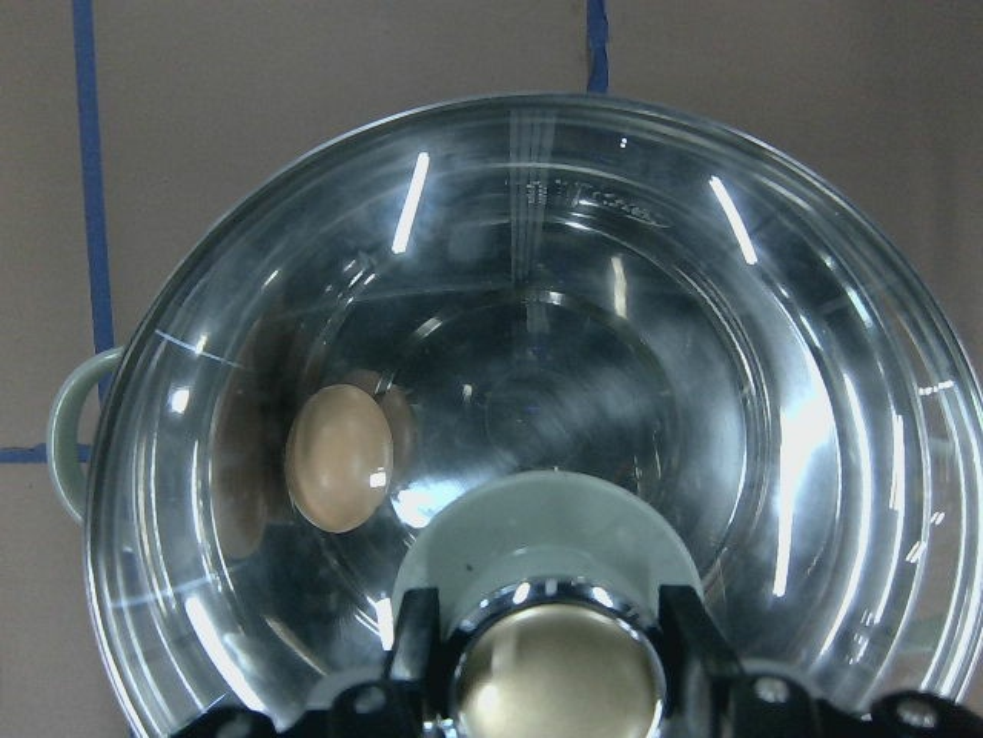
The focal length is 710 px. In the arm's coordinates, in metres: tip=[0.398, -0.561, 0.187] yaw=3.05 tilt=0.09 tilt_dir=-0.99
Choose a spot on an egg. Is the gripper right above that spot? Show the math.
Egg: at (340, 445)
Spot straight below the gripper: (547, 626)
Offset right in the picture ≈ -0.078 m
Offset up in the picture ≈ 0.025 m
Picture right, in the arm's axes = (cos(yaw), sin(yaw)) = (cos(3.05), sin(3.05)) = (-0.996, 0.091)
Picture up, in the arm's axes = (-sin(yaw), cos(yaw)) = (-0.091, -0.996)
Move = offset right · picture right + offset up · picture up = -0.078 · (-0.996, 0.091) + 0.025 · (-0.091, -0.996) = (0.075, -0.032) m
Goal = tip + move = (0.398, -0.561) + (0.075, -0.032) = (0.473, -0.593) m
Length of the move = √(0.075² + (-0.032)²) = 0.082 m
Lined up (within 0.02 m)? 0.082 ≥ 0.02, so no
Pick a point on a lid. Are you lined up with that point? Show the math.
Lid: at (538, 337)
Spot straight below the gripper: (547, 626)
Offset right in the picture ≈ -0.001 m
Offset up in the picture ≈ 0.064 m
Picture right, in the arm's axes = (cos(yaw), sin(yaw)) = (cos(3.05), sin(3.05)) = (-0.996, 0.091)
Picture up, in the arm's axes = (-sin(yaw), cos(yaw)) = (-0.091, -0.996)
Move = offset right · picture right + offset up · picture up = -0.001 · (-0.996, 0.091) + 0.064 · (-0.091, -0.996) = (-0.005, -0.064) m
Goal = tip + move = (0.398, -0.561) + (-0.005, -0.064) = (0.393, -0.625) m
Length of the move = √((-0.005)² + (-0.064)²) = 0.064 m
Lined up (within 0.02 m)? 0.064 ≥ 0.02, so no
